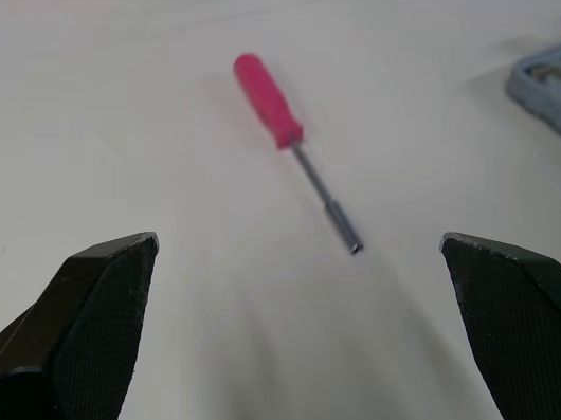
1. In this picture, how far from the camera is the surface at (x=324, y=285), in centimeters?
The surface at (x=324, y=285) sits about 20.7 centimeters away.
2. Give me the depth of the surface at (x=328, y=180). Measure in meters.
Looks like 0.253 meters.
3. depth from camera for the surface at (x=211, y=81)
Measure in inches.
12.3 inches from the camera.
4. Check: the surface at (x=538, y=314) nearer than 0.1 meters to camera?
Yes.
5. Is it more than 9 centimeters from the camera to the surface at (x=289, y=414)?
Yes.
